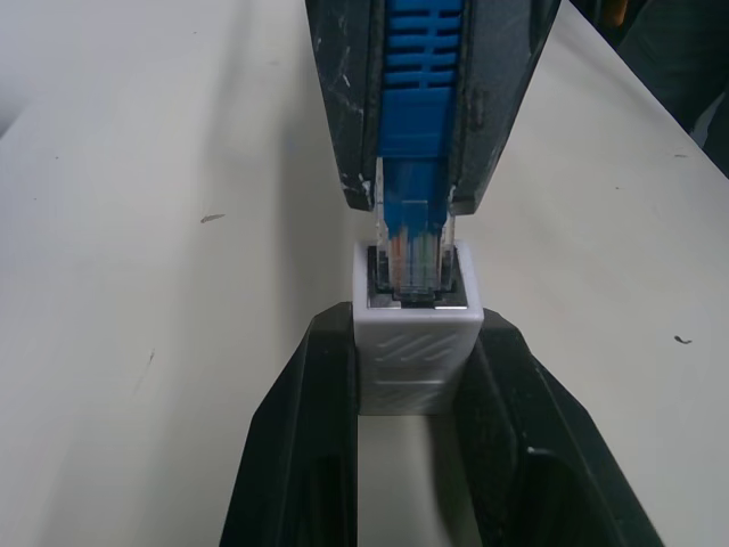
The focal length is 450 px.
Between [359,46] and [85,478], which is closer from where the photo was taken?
[359,46]

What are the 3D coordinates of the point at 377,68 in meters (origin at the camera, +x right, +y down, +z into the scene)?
(0.002, -0.028, 0.062)

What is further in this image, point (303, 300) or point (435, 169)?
point (303, 300)

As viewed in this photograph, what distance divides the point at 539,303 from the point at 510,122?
0.056m

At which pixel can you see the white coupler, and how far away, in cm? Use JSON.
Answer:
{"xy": [416, 354], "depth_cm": 7.6}

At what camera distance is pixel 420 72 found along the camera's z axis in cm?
6.2

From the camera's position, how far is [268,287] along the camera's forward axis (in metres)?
0.112

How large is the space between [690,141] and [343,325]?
6.19 inches

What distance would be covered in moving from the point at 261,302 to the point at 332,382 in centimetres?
4.9

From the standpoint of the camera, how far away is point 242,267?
0.117 m

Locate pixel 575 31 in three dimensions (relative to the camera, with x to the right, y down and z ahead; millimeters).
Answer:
(95, -110, 200)

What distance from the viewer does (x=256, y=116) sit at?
0.161m

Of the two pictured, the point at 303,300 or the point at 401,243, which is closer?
the point at 401,243

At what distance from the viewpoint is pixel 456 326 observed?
71 mm

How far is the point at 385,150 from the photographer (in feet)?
0.219

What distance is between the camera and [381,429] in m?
0.088

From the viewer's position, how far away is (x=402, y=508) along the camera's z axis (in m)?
0.080

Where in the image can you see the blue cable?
(416, 127)
